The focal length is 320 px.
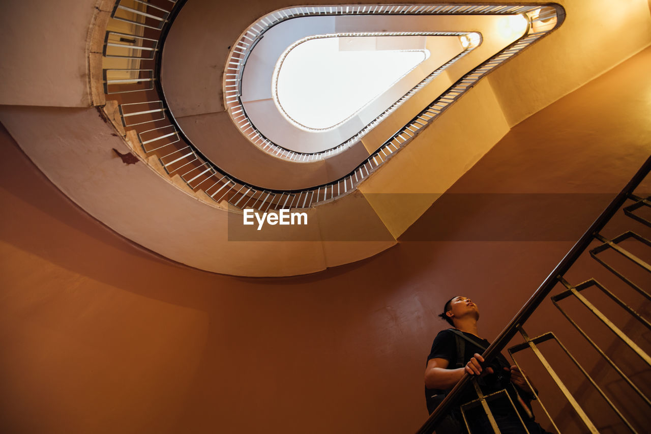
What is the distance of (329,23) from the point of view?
8.20 meters

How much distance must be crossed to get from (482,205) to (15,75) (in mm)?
5413

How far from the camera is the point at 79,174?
349cm

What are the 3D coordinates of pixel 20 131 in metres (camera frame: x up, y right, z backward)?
(0.85, -3.04, -3.14)

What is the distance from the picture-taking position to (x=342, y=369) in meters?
4.52

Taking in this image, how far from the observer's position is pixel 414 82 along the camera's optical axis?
9.98 meters

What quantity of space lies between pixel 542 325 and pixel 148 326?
5186 millimetres

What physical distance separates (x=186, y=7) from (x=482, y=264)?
20.9 ft

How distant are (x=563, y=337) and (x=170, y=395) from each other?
510 cm

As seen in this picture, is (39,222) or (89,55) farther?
(39,222)

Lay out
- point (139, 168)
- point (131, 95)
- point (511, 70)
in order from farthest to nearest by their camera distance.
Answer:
point (131, 95), point (511, 70), point (139, 168)

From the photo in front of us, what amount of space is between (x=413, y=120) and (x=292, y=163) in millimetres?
3650

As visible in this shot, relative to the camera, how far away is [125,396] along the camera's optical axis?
4.01 meters

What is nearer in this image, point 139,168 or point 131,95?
point 139,168

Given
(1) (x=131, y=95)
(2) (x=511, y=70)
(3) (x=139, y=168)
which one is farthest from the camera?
(1) (x=131, y=95)

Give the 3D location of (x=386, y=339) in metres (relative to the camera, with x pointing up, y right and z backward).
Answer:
(-1.79, 0.89, -4.63)

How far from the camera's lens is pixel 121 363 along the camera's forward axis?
4.06 m

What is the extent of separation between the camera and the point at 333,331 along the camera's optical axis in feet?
15.5

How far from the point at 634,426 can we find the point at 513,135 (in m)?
3.64

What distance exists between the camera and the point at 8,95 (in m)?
2.78

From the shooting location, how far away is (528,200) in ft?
14.7

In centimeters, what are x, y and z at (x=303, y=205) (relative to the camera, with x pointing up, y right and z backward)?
(19, -35, -514)

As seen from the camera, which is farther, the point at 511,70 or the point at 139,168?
the point at 511,70
